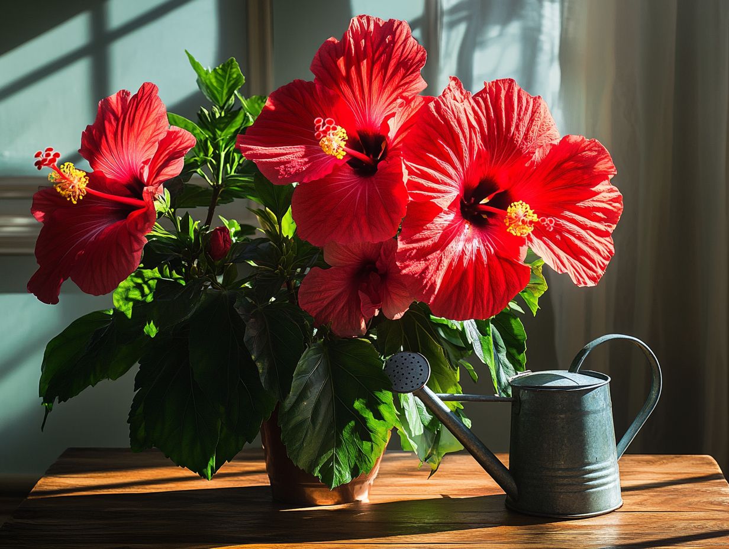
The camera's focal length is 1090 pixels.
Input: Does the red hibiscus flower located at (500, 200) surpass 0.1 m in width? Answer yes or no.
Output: yes
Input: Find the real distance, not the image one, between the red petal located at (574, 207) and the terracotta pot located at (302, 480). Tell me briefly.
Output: About 0.322 m.
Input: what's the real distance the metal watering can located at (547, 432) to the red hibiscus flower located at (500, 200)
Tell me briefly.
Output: Looks like 0.197 m.
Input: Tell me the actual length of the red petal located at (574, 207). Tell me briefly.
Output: 0.105 m or so.
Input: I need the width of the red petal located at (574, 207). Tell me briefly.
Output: Something like 0.074 m.
